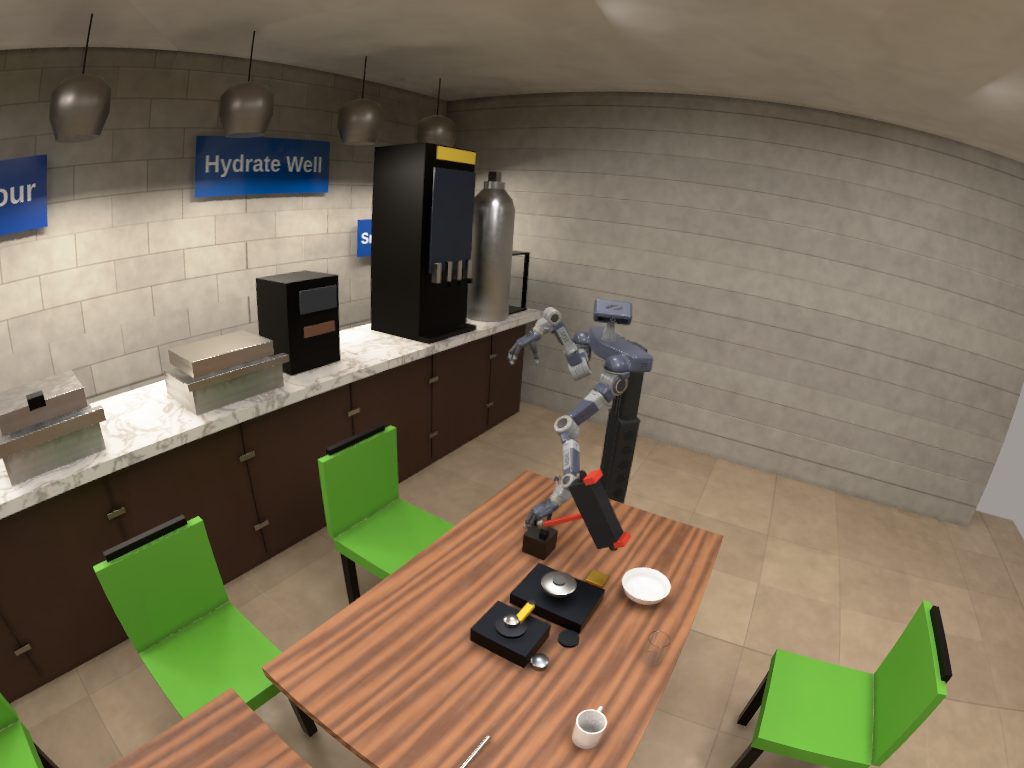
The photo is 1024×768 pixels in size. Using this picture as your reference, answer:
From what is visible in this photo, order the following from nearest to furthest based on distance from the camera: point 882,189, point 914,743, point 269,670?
1. point 269,670
2. point 914,743
3. point 882,189

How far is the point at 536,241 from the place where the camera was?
15.509 feet

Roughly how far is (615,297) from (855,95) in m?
2.759

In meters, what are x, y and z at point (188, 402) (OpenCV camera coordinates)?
(-1.603, 0.092, 2.086)

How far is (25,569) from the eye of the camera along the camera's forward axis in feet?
4.303

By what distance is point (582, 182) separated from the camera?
430.7 centimetres

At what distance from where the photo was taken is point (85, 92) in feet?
4.816

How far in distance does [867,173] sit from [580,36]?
2.486 m

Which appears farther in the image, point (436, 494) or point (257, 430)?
point (436, 494)

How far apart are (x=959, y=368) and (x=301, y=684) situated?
4.768m

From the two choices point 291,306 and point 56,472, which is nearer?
point 56,472

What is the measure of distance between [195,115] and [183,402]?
2.129 metres

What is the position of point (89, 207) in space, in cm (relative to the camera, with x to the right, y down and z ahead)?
(-269.3, -112.5, 219.1)

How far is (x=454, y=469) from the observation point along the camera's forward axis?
389.6 centimetres

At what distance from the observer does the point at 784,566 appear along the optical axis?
9.343ft

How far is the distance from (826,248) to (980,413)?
2031 millimetres

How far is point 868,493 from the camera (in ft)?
11.767

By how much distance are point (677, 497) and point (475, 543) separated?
91.16 inches

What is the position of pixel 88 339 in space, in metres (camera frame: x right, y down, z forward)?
(-2.801, -0.294, 2.414)

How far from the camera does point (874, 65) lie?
1864 mm

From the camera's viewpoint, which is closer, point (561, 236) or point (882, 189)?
point (882, 189)

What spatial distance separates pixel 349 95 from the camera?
3.719 metres

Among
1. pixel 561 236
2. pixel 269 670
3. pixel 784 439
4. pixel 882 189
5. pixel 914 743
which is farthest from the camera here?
pixel 561 236
